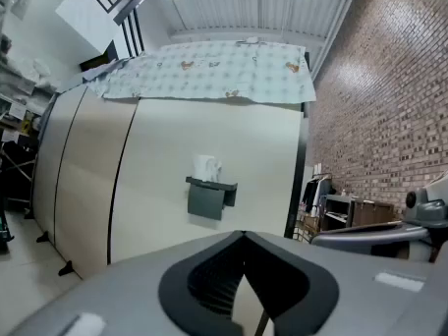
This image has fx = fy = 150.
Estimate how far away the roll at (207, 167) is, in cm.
59.4
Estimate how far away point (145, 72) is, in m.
0.778
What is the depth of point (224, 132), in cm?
64.0
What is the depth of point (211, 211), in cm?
49.3
